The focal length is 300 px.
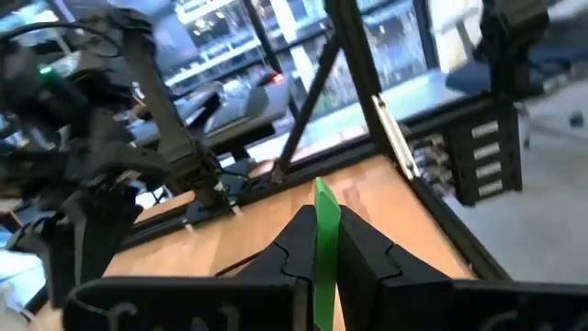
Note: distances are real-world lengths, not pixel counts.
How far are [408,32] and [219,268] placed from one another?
283.4 cm

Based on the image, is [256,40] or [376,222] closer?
[376,222]

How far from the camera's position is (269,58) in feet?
8.907

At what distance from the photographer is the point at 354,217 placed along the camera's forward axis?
93 millimetres

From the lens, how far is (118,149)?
0.844 feet

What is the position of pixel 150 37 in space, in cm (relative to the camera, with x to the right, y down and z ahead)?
(-26.9, -24.2, 54.3)

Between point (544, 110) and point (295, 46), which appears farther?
point (295, 46)

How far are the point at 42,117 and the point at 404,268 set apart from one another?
1.161 ft

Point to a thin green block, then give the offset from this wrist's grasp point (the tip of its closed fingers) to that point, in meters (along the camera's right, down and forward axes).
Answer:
(325, 244), offset (-0.001, 0.004, -0.020)

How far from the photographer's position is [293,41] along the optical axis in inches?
105.90

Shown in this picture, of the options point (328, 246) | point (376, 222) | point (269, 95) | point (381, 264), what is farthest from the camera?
point (269, 95)

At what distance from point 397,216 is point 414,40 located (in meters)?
2.754

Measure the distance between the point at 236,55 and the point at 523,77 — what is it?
8.289 ft

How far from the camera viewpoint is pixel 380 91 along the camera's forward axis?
1.630 ft

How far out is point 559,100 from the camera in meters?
1.611

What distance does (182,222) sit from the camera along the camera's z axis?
62.8 cm

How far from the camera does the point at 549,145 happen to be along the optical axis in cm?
136.1

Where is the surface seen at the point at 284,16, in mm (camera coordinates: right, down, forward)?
(-108, -1340, 2599)
